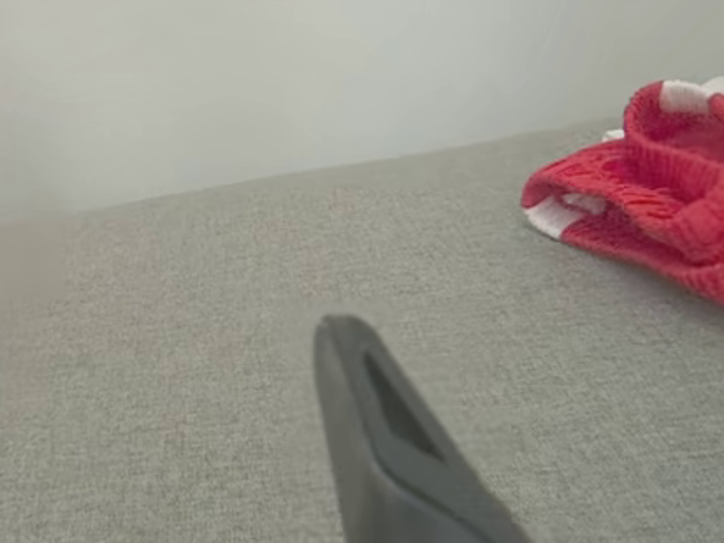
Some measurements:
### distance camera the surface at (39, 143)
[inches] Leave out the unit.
21.6

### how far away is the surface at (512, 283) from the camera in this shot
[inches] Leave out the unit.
12.2

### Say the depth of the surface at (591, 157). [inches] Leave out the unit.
13.4

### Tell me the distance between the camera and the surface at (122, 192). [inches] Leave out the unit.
22.6

